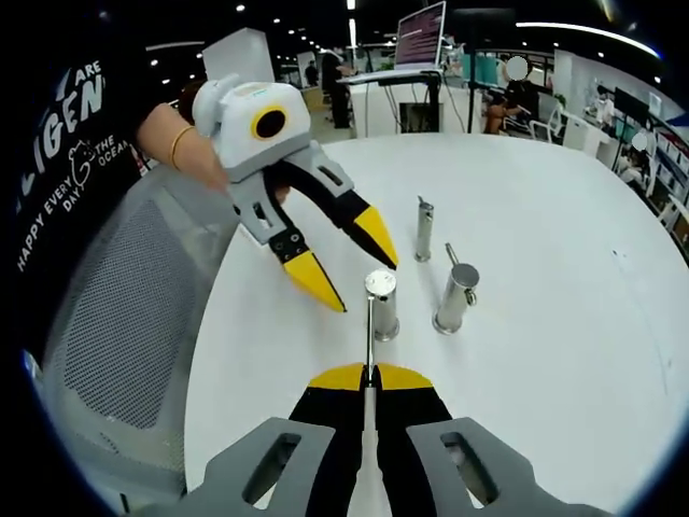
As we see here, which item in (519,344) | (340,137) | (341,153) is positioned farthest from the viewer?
(340,137)

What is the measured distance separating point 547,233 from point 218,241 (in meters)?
0.491

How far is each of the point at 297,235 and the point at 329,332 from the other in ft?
0.289

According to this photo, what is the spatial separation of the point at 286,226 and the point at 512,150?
0.580 m

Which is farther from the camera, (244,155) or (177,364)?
(177,364)

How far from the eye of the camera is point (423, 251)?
219 millimetres

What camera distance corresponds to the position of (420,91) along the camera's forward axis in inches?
57.02

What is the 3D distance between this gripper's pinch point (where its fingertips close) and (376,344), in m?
0.051

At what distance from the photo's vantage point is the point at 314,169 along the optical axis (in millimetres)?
171

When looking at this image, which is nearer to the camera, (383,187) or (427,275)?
(427,275)

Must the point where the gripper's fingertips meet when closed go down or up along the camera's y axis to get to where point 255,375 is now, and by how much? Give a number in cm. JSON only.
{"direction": "down", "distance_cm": 3.4}

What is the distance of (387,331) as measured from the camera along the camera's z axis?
0.558ft

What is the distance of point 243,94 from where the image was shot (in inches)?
4.15

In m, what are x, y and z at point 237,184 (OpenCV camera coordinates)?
(-0.093, -0.060, 0.151)

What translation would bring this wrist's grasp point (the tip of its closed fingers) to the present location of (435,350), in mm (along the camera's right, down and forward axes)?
(57, 7, 39)

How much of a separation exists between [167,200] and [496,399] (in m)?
0.439

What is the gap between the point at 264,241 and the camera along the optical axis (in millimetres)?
145

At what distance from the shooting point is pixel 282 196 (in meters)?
0.211

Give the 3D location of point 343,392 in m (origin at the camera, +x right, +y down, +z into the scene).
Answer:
(-0.006, 0.048, 0.076)

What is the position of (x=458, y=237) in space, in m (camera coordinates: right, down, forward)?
(0.114, -0.029, 0.245)

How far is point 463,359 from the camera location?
0.509 ft

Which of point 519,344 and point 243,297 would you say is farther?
point 243,297

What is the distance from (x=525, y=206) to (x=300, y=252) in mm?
328

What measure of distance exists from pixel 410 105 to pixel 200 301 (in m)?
2.281

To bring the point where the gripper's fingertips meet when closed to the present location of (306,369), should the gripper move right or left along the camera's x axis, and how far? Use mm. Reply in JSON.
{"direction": "left", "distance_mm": 46}

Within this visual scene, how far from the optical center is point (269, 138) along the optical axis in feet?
0.442

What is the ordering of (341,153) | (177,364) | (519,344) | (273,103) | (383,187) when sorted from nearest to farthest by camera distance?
(273,103) → (519,344) → (177,364) → (383,187) → (341,153)
